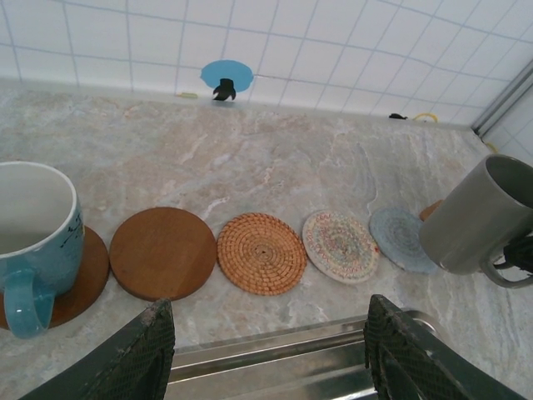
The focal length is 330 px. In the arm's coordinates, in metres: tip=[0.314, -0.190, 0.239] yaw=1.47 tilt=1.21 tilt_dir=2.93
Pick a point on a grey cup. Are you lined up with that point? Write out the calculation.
Grey cup: at (471, 218)
Going straight down, the gripper lands: below the picture
Offset right in the picture ≈ 0.235 m
Offset up in the picture ≈ 0.157 m
Picture right, in the arm's axes = (cos(yaw), sin(yaw)) = (cos(1.47), sin(1.47)) = (0.101, 0.995)
Picture up, in the arm's axes = (-sin(yaw), cos(yaw)) = (-0.995, 0.101)
Move = offset right × picture right + offset up × picture up = 0.235 × (0.101, 0.995) + 0.157 × (-0.995, 0.101) = (-0.132, 0.250) m
New position = tip + move = (0.314, -0.190) + (-0.132, 0.250) = (0.182, 0.060) m
Length of the move = √((-0.132)² + 0.250²) = 0.283 m
Lined up (within 0.02 m)? 0.283 ≥ 0.02, so no
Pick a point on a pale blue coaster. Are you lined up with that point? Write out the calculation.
Pale blue coaster: at (398, 238)
Going straight down, the gripper lands: below the picture
Offset right in the picture ≈ 0.253 m
Offset up in the picture ≈ 0.221 m
Picture right, in the arm's axes = (cos(yaw), sin(yaw)) = (cos(1.47), sin(1.47)) = (0.101, 0.995)
Picture up, in the arm's axes = (-sin(yaw), cos(yaw)) = (-0.995, 0.101)
Move = offset right × picture right + offset up × picture up = 0.253 × (0.101, 0.995) + 0.221 × (-0.995, 0.101) = (-0.194, 0.274) m
New position = tip + move = (0.314, -0.190) + (-0.194, 0.274) = (0.120, 0.084) m
Length of the move = √((-0.194)² + 0.274²) = 0.336 m
Lined up (within 0.02 m)? 0.336 ≥ 0.02, so no
